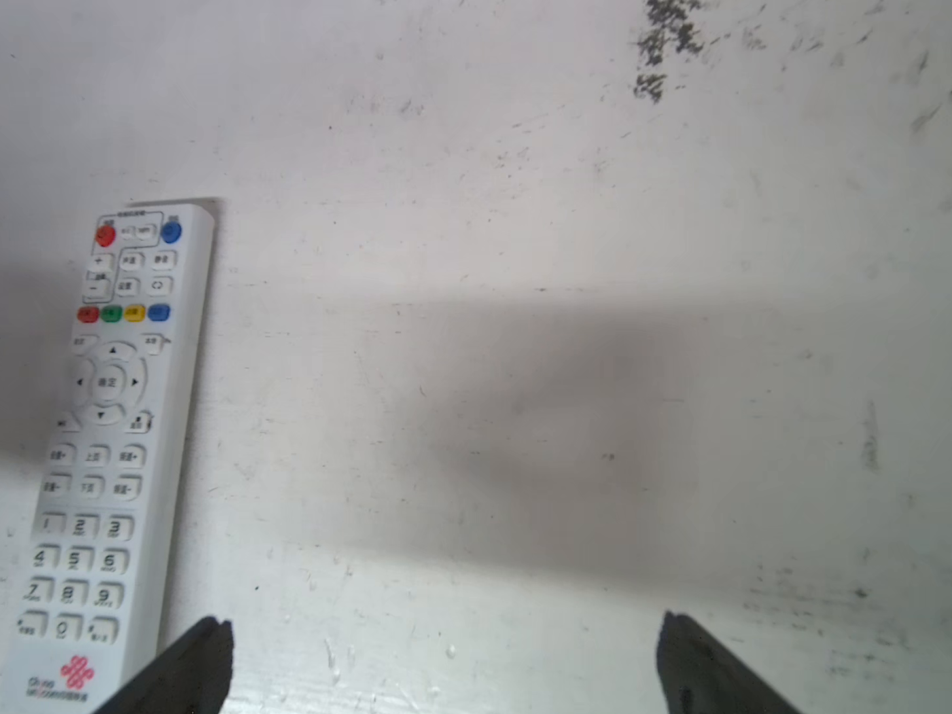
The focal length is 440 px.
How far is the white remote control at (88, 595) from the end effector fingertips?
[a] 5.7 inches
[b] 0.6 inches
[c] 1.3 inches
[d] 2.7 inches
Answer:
[a]
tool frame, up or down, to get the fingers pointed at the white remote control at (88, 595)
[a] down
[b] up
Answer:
[a]
